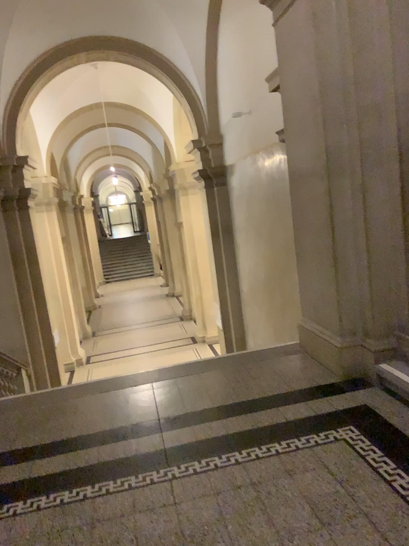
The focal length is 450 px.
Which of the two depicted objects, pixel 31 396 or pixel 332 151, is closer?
pixel 332 151

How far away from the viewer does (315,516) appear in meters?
2.03

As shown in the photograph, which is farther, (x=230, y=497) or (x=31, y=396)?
(x=31, y=396)

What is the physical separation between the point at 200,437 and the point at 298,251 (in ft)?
5.88

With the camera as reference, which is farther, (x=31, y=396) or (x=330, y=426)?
(x=31, y=396)

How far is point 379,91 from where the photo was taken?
2.96m

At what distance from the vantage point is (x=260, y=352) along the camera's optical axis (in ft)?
14.1

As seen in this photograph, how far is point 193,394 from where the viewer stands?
3.48m

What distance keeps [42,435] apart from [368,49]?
3368mm

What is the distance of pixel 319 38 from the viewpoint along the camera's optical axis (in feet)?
10.2

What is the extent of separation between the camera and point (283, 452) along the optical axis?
2.56 metres

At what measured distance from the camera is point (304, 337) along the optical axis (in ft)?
13.3

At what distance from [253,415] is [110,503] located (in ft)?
3.62

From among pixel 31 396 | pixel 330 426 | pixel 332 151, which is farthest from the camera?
pixel 31 396

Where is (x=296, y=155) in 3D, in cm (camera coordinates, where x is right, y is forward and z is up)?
(71, 357, 91)

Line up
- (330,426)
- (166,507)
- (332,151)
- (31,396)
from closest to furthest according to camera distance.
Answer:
(166,507)
(330,426)
(332,151)
(31,396)

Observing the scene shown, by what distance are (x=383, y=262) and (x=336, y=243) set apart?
0.36 meters

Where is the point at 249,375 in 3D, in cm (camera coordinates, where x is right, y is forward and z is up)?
(36, 373, -85)

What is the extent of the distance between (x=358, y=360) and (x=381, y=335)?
9.8 inches

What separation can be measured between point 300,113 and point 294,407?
2.14 metres

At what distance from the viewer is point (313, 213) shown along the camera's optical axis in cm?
356

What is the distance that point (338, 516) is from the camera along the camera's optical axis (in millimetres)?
2014

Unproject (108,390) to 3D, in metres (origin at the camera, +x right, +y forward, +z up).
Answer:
(-0.80, 3.77, -0.99)
